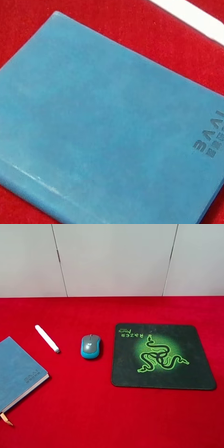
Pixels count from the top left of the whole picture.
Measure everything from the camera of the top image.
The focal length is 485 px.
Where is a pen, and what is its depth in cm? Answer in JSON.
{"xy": [180, 9], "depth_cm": 46.8}
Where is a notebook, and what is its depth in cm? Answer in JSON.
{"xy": [102, 141], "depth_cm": 38.2}
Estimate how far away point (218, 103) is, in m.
0.398
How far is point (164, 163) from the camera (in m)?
0.371
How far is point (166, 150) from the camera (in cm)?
37.7
